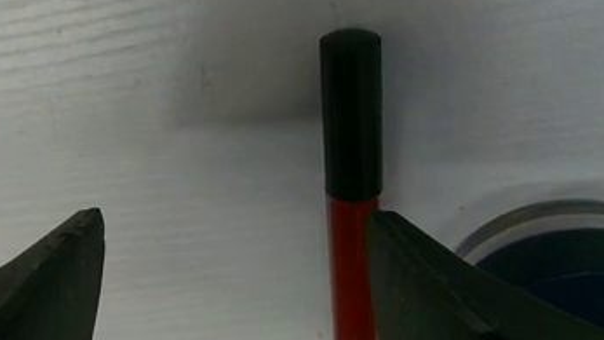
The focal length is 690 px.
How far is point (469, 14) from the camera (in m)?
0.14
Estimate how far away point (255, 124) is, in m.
0.17
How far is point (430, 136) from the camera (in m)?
0.16
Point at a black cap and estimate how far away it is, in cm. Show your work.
Position in the image: (352, 114)
Edge pixels: (350, 28), (353, 199)
Size in the image = sqrt((353 - 350)^2 + (199 - 28)^2) = 171 px
True size: about 4.0 cm
Distance = focal length * true size / size in the image = 690 * 4.0 / 171 = 16.1 cm
